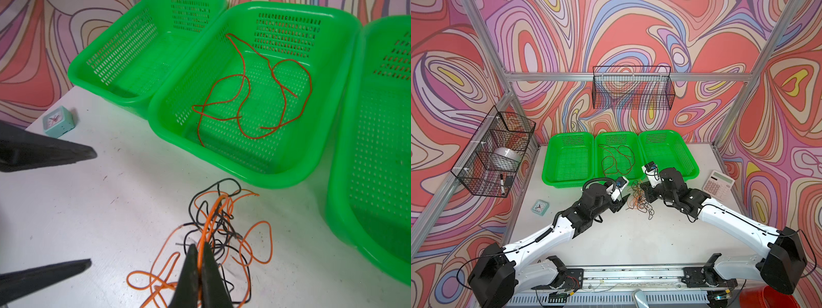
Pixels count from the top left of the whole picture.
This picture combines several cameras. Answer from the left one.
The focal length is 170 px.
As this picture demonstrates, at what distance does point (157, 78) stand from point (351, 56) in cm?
40.5

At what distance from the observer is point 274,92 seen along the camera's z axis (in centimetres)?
38.7

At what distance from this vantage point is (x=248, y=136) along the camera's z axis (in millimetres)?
340

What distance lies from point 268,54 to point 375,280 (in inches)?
17.27

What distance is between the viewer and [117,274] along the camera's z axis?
26.9 cm

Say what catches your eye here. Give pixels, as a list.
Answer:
- orange cable [209, 221]
- separate dark red-brown cable [253, 96]

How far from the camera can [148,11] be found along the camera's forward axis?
498mm

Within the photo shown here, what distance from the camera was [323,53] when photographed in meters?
0.371

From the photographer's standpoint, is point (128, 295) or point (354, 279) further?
point (128, 295)

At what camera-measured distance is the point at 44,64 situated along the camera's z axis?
0.481m

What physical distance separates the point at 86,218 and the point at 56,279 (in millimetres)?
281

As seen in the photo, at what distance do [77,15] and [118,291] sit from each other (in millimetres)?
683

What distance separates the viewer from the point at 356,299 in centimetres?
22.7

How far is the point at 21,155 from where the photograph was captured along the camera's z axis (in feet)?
0.383

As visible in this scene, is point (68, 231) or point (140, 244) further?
point (68, 231)

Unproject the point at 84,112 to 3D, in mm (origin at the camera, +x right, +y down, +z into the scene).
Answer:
(-329, -107, 452)

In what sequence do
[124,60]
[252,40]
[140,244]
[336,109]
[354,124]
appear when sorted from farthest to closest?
[124,60] → [252,40] → [140,244] → [336,109] → [354,124]

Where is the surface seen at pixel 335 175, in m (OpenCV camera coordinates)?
(0.138, 0.022, 0.192)
